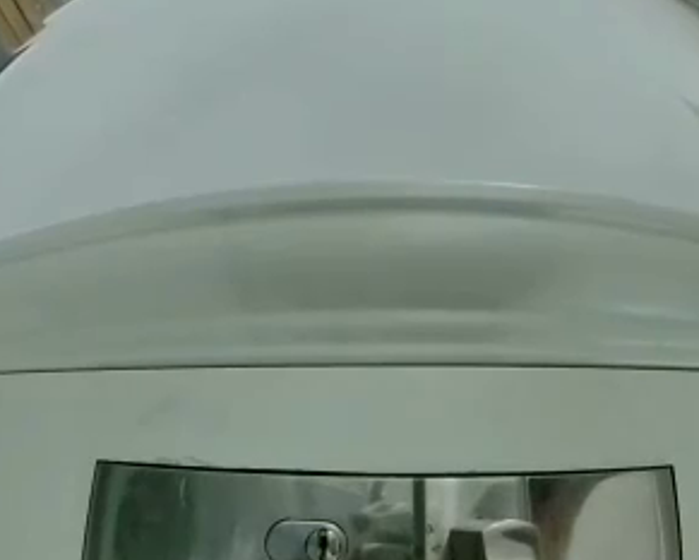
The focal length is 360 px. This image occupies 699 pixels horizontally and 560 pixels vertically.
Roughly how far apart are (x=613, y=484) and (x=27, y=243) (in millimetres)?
436

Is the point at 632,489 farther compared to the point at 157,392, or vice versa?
the point at 157,392

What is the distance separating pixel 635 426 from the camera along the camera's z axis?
16.6 centimetres

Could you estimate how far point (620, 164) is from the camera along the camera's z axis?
0.268m

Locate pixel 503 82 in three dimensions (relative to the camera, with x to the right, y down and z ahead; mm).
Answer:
(152, -204, 357)

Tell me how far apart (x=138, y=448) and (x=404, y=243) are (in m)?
0.191

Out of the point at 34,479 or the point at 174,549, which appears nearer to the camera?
the point at 174,549

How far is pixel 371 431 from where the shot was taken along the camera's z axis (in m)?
0.169

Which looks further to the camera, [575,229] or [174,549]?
[575,229]

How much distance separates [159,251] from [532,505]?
0.259 m

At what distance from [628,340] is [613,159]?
0.161 m

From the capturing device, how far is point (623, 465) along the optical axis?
0.494ft

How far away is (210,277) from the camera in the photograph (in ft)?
0.709

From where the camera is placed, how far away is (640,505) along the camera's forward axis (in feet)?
0.433

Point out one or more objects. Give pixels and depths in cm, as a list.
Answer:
- brushed steel lock plate (606, 534): 12.5 cm
- white door (354, 361): 19.3 cm

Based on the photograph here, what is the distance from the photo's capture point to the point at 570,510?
5.25 inches

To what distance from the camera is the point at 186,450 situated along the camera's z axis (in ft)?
0.538

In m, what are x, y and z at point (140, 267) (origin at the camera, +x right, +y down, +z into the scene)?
(-0.136, -0.014, 0.223)
